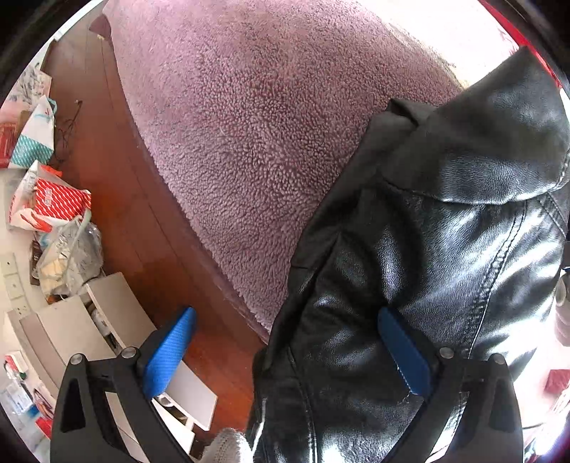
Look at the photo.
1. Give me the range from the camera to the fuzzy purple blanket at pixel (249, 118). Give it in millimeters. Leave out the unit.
108
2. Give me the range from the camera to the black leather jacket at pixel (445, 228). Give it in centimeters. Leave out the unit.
8.1
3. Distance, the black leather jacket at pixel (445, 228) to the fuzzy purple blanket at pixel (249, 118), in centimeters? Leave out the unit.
11.7
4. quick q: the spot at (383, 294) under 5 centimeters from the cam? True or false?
False
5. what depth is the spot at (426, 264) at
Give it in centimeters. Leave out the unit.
8.7
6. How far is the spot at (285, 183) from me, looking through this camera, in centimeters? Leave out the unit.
11.5
